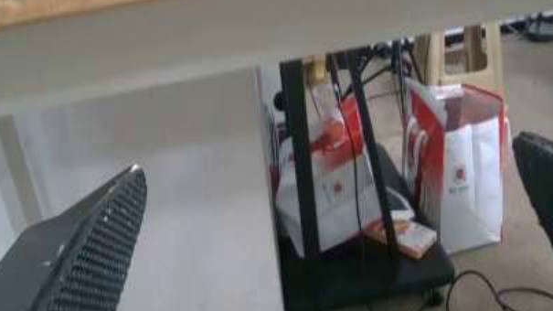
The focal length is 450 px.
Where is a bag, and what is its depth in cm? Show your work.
Pixel: (455, 123)
Endpoints: (403, 165), (501, 170)
Size in the image = sqrt((501 - 403)^2 + (170 - 165)^2) = 98 px
Real size: about 27.5 cm
Depth = focal length * real size / size in the image = 450 * 27.5 / 98 = 126.3 cm
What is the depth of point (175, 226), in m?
0.913
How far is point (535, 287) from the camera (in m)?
1.096
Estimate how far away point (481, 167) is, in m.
1.190
